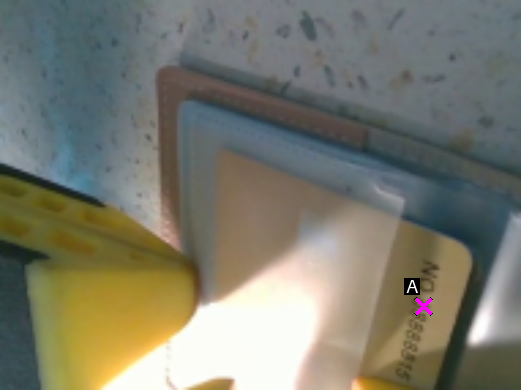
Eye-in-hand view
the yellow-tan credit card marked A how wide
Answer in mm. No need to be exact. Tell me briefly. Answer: 13 mm wide.
